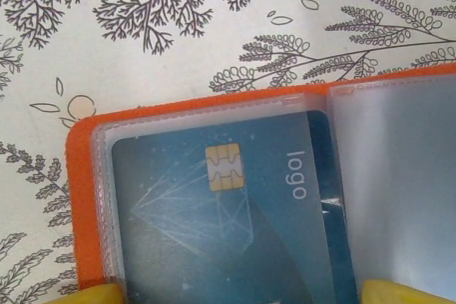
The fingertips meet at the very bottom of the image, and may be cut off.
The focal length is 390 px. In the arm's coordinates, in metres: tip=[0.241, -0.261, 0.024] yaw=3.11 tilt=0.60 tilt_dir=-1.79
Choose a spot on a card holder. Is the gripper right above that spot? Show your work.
Card holder: pixel (84, 209)
Spot straight below the gripper: (242, 302)
Gap right in the image ≈ -0.040 m
Gap up in the image ≈ 0.023 m
Image right, in the arm's axes = (cos(yaw), sin(yaw)) = (cos(3.11), sin(3.11)) = (-1.000, 0.032)
Image up, in the arm's axes = (-sin(yaw), cos(yaw)) = (-0.032, -1.000)
Move = gap right * image right + gap up * image up = -0.040 * (-1.000, 0.032) + 0.023 * (-0.032, -1.000) = (0.039, -0.024) m
Target = tip + move = (0.241, -0.261) + (0.039, -0.024) = (0.280, -0.285) m
Length of the move = sqrt(0.039^2 + (-0.024)^2) = 0.046 m
Lined up (within 0.02 m)? 0.046 >= 0.02, so no
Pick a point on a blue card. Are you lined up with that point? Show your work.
Blue card: pixel (212, 250)
Spot straight below the gripper: (242, 302)
Gap right in the image ≈ -0.007 m
Gap up in the image ≈ 0.013 m
Image right, in the arm's axes = (cos(yaw), sin(yaw)) = (cos(3.11), sin(3.11)) = (-1.000, 0.032)
Image up, in the arm's axes = (-sin(yaw), cos(yaw)) = (-0.032, -1.000)
Move = gap right * image right + gap up * image up = -0.007 * (-1.000, 0.032) + 0.013 * (-0.032, -1.000) = (0.007, -0.013) m
Target = tip + move = (0.241, -0.261) + (0.007, -0.013) = (0.248, -0.274) m
Length of the move = sqrt(0.007^2 + (-0.013)^2) = 0.015 m
Lined up (within 0.02 m)? 0.015 < 0.02, so yes
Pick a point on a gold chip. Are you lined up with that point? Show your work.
Gold chip: pixel (224, 169)
Spot straight below the gripper: (242, 302)
Gap right in the image ≈ -0.004 m
Gap up in the image ≈ 0.032 m
Image right, in the arm's axes = (cos(yaw), sin(yaw)) = (cos(3.11), sin(3.11)) = (-1.000, 0.032)
Image up, in the arm's axes = (-sin(yaw), cos(yaw)) = (-0.032, -1.000)
Move = gap right * image right + gap up * image up = -0.004 * (-1.000, 0.032) + 0.032 * (-0.032, -1.000) = (0.003, -0.032) m
Target = tip + move = (0.241, -0.261) + (0.003, -0.032) = (0.244, -0.293) m
Length of the move = sqrt(0.003^2 + (-0.032)^2) = 0.032 m
Lined up (within 0.02 m)? 0.032 >= 0.02, so no
